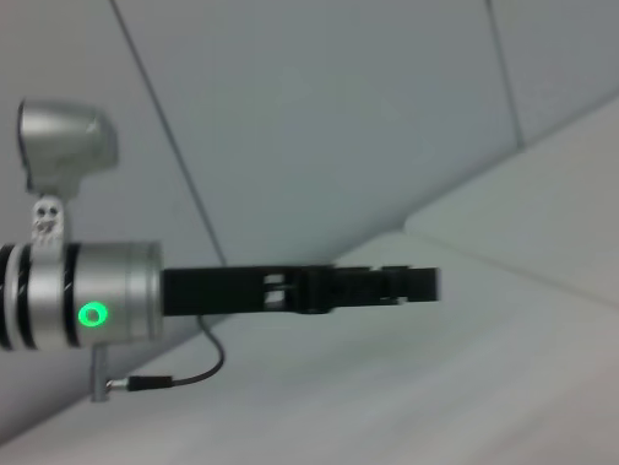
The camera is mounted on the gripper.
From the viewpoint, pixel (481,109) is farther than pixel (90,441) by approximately 23.1 centimeters.
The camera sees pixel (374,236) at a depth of 78.1 centimeters.
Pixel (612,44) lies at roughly 90.4 centimeters from the camera.
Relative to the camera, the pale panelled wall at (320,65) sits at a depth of 75.6 centimeters.
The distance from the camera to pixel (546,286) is 59.8 centimeters.
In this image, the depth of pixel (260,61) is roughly 72.9 centimeters.
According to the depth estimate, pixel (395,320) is 62.5 centimeters from the camera.
